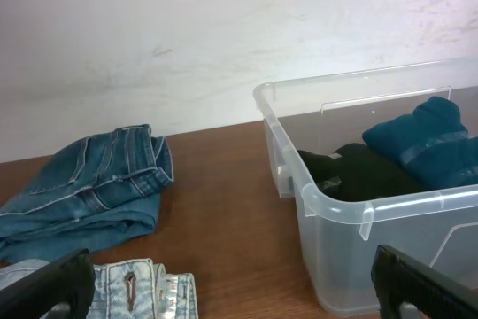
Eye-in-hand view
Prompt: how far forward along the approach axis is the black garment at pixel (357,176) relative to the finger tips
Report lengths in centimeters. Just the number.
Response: 20

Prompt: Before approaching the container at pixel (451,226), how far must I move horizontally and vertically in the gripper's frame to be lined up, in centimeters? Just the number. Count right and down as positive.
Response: [14, 5]

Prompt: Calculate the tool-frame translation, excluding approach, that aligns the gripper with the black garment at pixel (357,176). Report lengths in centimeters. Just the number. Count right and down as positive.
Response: [13, 8]

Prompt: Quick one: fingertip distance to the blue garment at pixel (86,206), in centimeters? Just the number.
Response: 30

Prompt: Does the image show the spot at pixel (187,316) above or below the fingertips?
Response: below

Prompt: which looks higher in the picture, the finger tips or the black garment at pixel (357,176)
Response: the black garment at pixel (357,176)

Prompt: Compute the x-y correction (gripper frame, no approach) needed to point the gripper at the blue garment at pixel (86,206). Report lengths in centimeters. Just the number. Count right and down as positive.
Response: [-18, 13]

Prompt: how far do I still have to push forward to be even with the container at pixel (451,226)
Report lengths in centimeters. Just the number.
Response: 8

